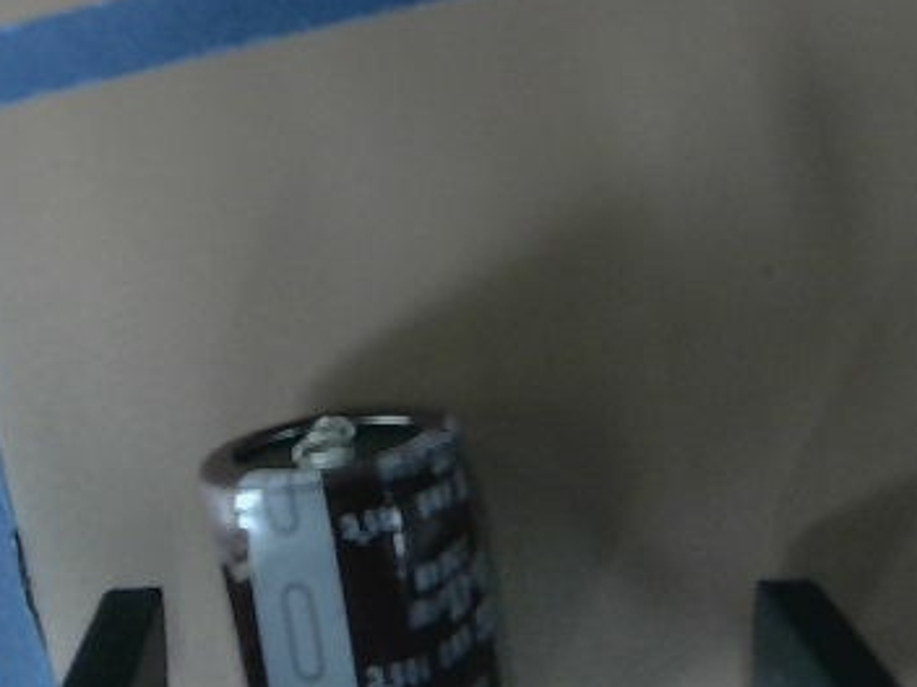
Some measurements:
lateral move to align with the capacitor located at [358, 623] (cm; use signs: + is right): -1.2
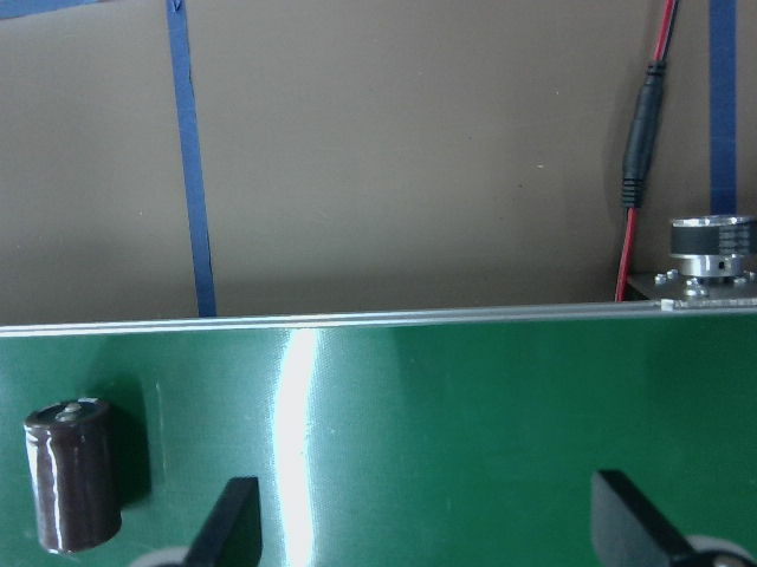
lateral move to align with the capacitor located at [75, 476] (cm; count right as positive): -13.3
